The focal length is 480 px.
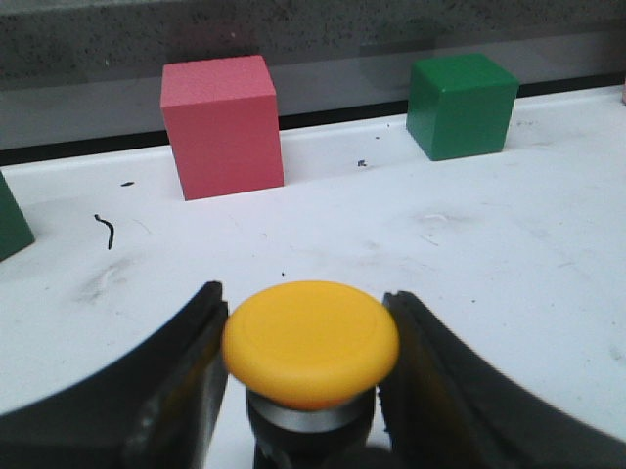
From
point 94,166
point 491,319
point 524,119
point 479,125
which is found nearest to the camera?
point 491,319

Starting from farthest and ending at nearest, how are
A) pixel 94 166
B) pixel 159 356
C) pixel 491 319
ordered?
pixel 94 166, pixel 491 319, pixel 159 356

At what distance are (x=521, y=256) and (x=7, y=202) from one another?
0.828 ft

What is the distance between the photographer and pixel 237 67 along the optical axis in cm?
28.3

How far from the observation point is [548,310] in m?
0.21

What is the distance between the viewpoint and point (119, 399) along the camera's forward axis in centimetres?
6.7

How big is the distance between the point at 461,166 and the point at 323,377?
0.24 metres

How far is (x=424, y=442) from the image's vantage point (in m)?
0.09

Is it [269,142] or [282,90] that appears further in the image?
[282,90]

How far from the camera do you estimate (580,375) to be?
18.1cm

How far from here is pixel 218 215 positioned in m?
0.27

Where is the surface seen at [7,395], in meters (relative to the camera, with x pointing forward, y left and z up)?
(0.182, 0.116, -0.069)

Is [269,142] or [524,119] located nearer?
[269,142]

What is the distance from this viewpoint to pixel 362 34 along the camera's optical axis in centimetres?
31.7

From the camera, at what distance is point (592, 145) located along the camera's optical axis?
1.034 feet

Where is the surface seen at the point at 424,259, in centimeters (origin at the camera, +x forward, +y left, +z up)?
(23.4, -5.4, -2.3)

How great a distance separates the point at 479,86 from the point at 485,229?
3.41 inches

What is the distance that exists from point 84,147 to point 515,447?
33.7cm

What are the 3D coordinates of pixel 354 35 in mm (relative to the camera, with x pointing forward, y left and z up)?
(316, -27, 116)

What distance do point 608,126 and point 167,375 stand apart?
0.35 meters

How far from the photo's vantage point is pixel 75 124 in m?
0.32

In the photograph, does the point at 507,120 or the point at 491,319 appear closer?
the point at 491,319

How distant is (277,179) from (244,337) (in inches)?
7.64
